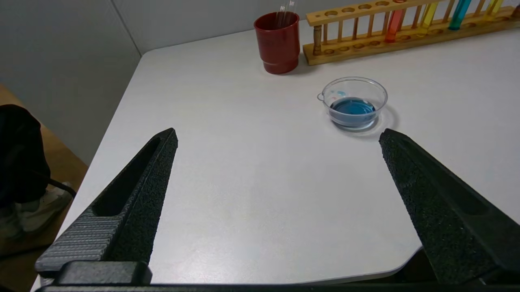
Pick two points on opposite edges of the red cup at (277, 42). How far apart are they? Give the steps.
True span ≈ 7.4 cm
Edge pixels: (258, 43), (299, 42)
Span in the image = √((299 - 258)² + (43 - 42)²) = 41 px
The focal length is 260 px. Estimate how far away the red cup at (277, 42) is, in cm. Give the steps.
Distance = focal length × true span / span in the image = 260 × 7.4 / 41 = 46.9 cm
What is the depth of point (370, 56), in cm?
49.2
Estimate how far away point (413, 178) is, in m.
0.096
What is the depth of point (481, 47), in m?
0.454
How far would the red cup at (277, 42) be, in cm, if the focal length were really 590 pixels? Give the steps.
Distance = focal length × true span / span in the image = 590 × 7.4 / 41 = 106.5 cm
